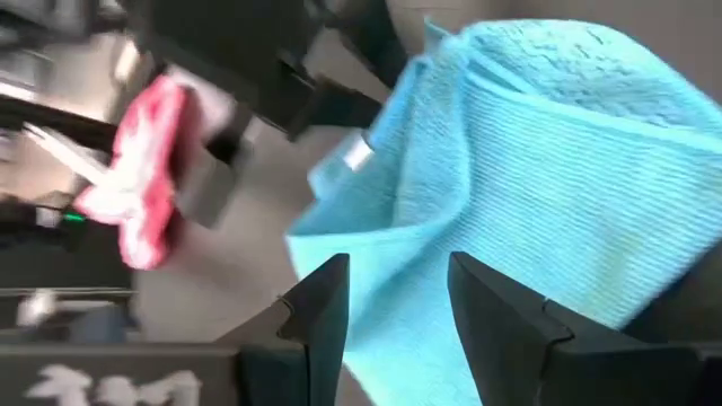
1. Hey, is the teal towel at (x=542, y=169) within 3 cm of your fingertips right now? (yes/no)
no
